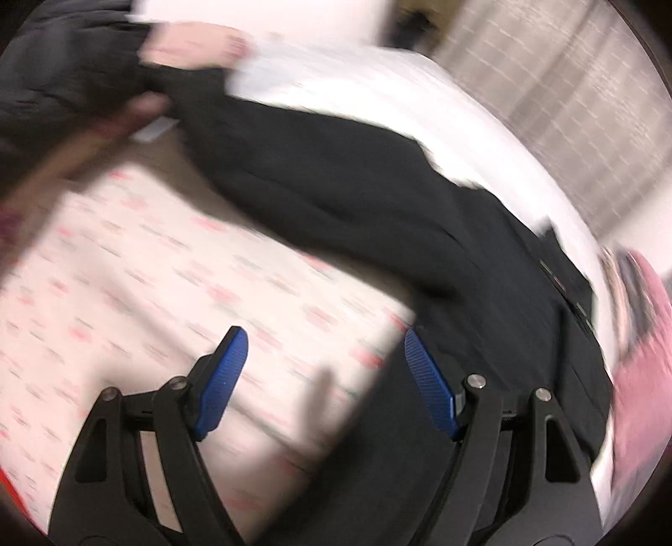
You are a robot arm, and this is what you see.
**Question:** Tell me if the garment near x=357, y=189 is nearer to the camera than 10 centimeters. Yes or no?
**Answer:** No

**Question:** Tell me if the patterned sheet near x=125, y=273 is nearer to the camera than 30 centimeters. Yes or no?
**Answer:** Yes

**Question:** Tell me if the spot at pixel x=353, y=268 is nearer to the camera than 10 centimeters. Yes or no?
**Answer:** No

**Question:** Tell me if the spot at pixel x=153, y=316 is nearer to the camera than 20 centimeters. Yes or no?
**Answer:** Yes

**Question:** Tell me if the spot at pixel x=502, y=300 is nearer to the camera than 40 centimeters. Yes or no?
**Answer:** Yes

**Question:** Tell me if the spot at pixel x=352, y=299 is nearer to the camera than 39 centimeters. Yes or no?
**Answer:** Yes

